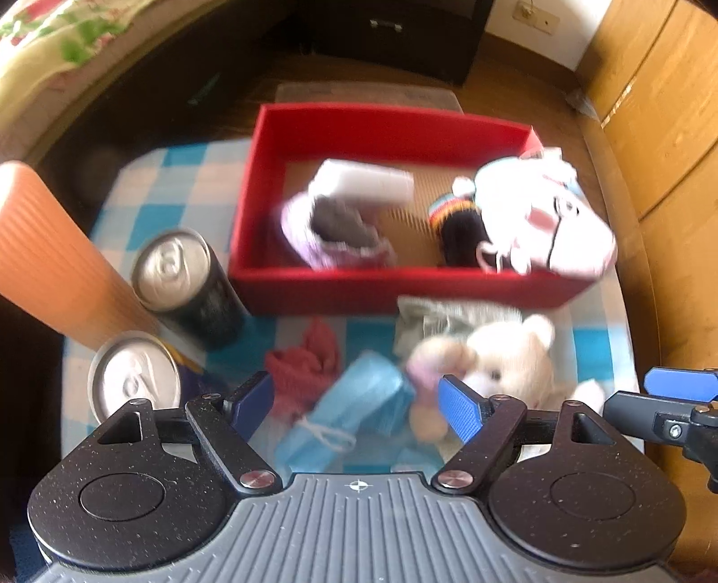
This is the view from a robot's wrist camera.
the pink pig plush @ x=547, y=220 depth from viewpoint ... 0.193 meters
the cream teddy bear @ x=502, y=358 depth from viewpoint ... 0.196 meters
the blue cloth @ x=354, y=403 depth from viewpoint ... 0.193 meters
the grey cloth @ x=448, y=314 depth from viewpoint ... 0.224 meters
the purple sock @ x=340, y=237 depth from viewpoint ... 0.201 meters
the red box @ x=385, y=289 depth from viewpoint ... 0.220 meters
